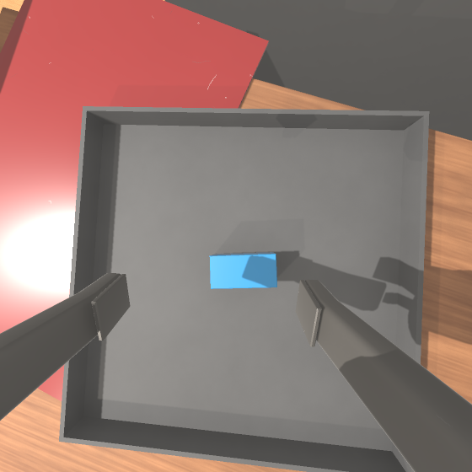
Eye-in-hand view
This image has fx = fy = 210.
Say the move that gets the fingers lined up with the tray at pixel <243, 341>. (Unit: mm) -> right by 19, down by 102
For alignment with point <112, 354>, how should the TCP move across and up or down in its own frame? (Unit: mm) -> left by 117, down by 120
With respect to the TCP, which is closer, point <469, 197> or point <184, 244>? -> point <184, 244>
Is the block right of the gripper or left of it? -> right
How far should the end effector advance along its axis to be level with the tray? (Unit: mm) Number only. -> 70
